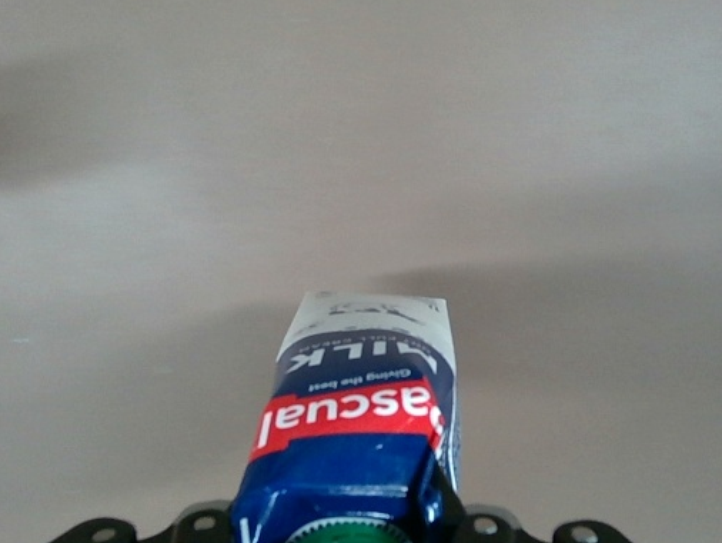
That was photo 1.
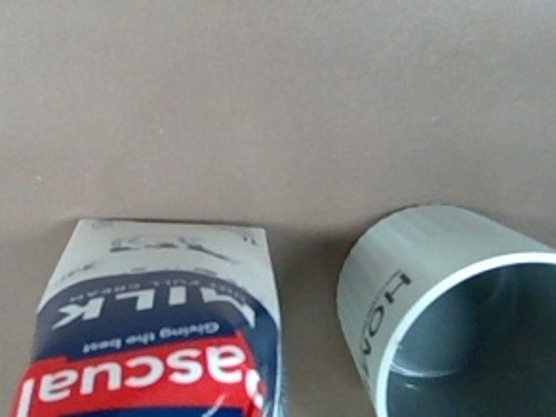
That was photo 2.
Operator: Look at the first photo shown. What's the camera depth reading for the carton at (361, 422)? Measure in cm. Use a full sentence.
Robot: The carton at (361, 422) has a depth from the camera of 13.5 cm.
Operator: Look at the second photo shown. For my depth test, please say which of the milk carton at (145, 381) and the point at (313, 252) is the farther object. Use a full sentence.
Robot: Of the two, the milk carton at (145, 381) and the point at (313, 252), the farther is the point at (313, 252).
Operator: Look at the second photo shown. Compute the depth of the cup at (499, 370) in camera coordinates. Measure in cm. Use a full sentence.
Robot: From the lens, the cup at (499, 370) is about 29.3 cm away.
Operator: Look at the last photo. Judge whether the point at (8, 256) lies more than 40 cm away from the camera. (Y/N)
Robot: N
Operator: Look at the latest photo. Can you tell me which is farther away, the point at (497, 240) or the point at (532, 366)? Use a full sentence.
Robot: From the camera's viewpoint, the farther of the point at (497, 240) and the point at (532, 366) is the point at (532, 366).
